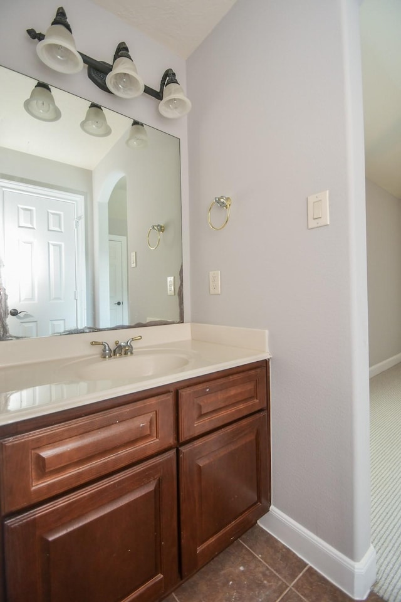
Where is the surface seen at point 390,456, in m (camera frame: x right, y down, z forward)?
(1.19, 0.98, 1.67)

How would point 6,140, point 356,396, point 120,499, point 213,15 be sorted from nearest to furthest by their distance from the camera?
point 120,499 → point 356,396 → point 6,140 → point 213,15

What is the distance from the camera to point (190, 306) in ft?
5.31

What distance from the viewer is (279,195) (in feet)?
3.66

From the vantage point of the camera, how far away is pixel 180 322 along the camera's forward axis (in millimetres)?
1576

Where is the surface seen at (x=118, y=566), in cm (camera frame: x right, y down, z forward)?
(-22, 72, 72)

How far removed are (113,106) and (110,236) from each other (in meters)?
0.64

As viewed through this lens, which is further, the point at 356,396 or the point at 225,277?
the point at 225,277

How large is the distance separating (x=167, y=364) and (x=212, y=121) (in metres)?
1.29

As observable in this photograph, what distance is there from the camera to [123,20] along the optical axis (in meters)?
1.34

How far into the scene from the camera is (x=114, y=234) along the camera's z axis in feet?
4.47

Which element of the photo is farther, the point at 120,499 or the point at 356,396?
the point at 356,396

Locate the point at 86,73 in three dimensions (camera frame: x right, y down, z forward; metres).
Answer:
(-0.53, -1.05, 1.24)

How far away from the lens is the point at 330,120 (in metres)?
0.94

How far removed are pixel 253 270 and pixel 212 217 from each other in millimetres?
420

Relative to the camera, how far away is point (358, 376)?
0.91m

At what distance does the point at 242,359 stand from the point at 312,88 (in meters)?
1.06

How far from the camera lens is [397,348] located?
384cm

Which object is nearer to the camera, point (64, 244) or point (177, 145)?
point (64, 244)

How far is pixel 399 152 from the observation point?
8.84 feet

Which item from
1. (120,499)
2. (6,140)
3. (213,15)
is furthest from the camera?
(213,15)

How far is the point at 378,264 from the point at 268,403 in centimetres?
306

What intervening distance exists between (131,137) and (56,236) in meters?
0.67
